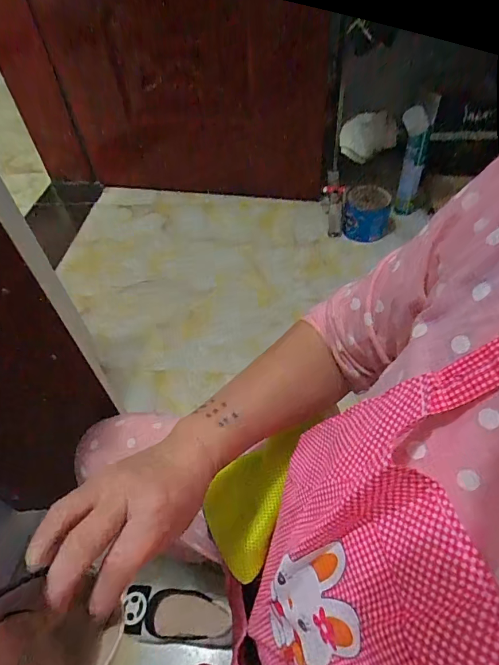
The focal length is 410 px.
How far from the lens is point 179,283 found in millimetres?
1497

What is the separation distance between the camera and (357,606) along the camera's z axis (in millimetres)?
222

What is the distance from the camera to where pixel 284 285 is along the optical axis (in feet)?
4.813

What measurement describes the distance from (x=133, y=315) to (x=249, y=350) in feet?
1.233

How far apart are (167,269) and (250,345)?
447mm

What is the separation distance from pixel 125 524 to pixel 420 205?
1557mm

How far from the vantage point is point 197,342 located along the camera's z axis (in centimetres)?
122.3

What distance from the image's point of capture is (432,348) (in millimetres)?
237

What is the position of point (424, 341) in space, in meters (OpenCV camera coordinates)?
(0.103, 0.006, 0.244)

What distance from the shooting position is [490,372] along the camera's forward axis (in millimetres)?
201

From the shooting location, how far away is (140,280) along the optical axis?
1.426 m

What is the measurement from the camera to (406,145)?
4.595ft

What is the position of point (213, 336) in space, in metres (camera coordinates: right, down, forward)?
(-0.110, 0.013, 1.251)

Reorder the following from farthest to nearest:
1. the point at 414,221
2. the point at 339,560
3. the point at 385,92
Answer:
the point at 414,221 > the point at 385,92 > the point at 339,560

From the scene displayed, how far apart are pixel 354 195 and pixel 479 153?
1.656 ft

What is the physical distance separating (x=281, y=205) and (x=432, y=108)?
2.106 feet

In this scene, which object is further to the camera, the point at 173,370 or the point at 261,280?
the point at 261,280

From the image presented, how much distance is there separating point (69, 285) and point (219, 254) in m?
0.553

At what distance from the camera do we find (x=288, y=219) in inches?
65.61

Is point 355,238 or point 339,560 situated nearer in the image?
point 339,560

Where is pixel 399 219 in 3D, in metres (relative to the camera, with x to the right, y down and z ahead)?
(0.543, -0.408, 1.499)

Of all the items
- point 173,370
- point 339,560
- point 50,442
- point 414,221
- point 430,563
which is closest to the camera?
point 430,563
